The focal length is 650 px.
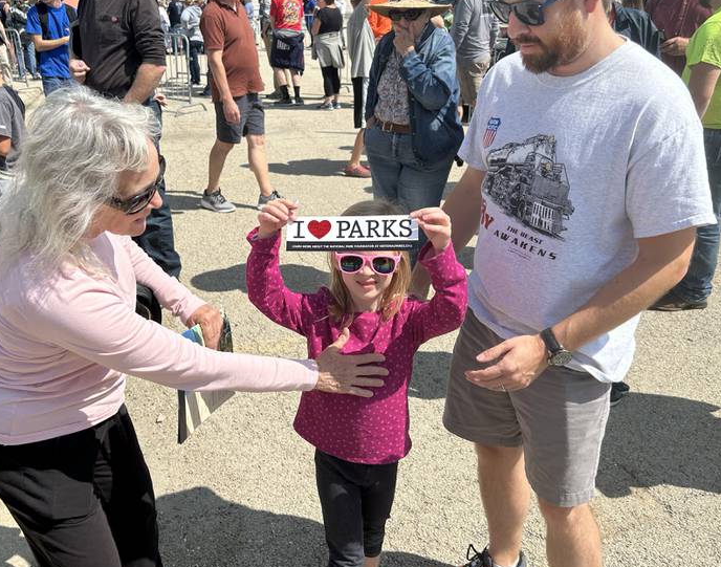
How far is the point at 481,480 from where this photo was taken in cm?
237

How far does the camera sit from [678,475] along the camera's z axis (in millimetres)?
3034

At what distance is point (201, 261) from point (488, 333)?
374 cm

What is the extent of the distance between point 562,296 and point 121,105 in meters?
1.31

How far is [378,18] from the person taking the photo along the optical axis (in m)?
9.32

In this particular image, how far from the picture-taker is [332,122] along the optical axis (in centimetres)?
1096

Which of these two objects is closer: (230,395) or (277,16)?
(230,395)

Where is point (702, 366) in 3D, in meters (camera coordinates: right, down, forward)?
(2.05, 0.50, 3.92)

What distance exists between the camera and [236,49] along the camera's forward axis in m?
5.93

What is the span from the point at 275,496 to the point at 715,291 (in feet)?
12.3

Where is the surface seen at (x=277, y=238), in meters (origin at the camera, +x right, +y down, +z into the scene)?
(-0.25, -0.14, 1.95)

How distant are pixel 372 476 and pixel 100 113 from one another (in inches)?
51.7

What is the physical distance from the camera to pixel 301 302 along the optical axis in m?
2.06

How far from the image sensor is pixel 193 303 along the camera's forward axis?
91.1 inches

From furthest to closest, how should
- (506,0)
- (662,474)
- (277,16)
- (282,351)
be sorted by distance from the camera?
1. (277,16)
2. (282,351)
3. (662,474)
4. (506,0)

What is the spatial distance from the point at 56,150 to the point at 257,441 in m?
2.04

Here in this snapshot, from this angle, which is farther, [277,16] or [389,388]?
[277,16]

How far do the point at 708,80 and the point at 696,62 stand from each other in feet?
0.44

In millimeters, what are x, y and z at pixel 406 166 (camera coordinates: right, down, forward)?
(295, -761, 4196)

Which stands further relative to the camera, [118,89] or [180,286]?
[118,89]

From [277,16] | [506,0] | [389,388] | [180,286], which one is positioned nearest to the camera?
[506,0]

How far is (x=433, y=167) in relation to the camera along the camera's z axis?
4069 mm

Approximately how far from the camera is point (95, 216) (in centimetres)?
165
